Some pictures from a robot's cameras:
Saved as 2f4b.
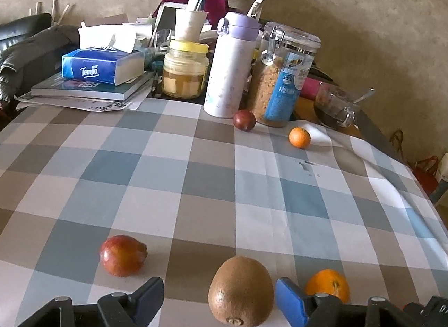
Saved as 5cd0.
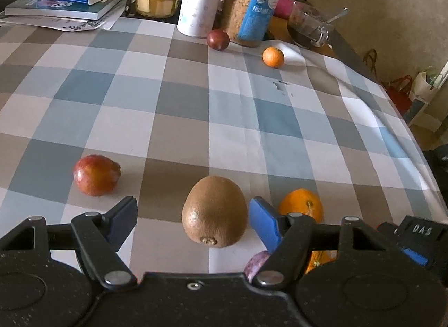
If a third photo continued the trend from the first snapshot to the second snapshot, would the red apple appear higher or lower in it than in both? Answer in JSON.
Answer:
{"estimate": "higher"}
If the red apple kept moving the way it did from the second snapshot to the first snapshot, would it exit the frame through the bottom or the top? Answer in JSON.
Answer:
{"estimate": "the bottom"}
